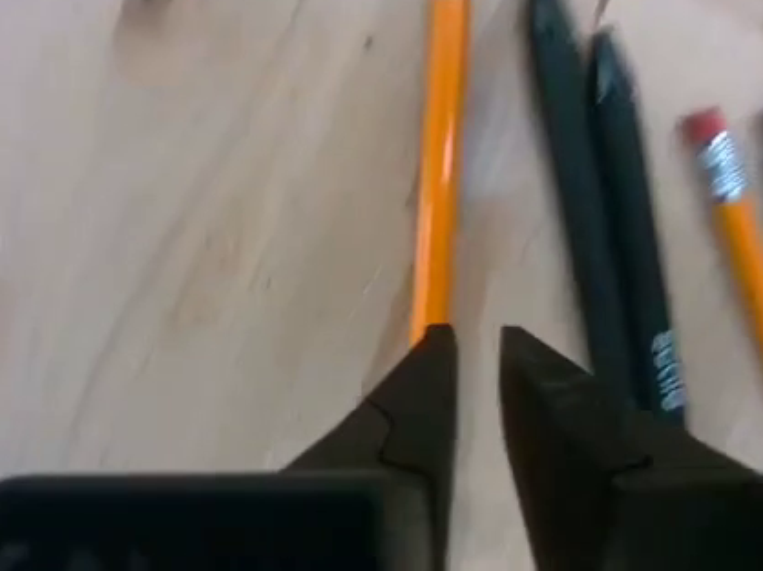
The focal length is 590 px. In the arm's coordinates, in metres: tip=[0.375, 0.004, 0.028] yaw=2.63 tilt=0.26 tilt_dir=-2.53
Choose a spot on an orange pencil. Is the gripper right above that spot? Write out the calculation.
Orange pencil: at (705, 126)
Going straight down, the gripper lands at: (461, 326)
Gap right in the image ≈ 0.049 m
Gap up in the image ≈ 0.043 m
Image right, in the arm's axes = (cos(yaw), sin(yaw)) = (cos(2.63), sin(2.63)) = (-0.872, 0.490)
Image up, in the arm's axes = (-sin(yaw), cos(yaw)) = (-0.490, -0.872)
Move = gap right · image right + gap up · image up = 0.049 · (-0.872, 0.490) + 0.043 · (-0.490, -0.872) = (-0.064, -0.013) m
Target = tip + move = (0.375, 0.004) + (-0.064, -0.013) = (0.311, -0.009) m
Distance to move = √((-0.064)² + (-0.013)²) = 0.065 m
Lined up (within 0.02 m)? 0.065 ≥ 0.02, so no
